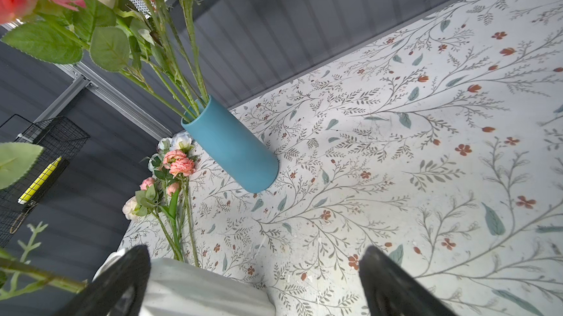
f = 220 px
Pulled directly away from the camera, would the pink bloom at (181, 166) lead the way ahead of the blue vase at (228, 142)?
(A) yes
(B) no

A

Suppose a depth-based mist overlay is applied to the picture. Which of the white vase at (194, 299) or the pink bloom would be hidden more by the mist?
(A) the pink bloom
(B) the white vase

A

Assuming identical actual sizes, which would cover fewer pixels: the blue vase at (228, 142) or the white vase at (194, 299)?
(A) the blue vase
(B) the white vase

A

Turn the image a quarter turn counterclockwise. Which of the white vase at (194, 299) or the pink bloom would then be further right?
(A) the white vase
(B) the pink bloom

A

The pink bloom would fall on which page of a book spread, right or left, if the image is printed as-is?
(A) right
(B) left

B

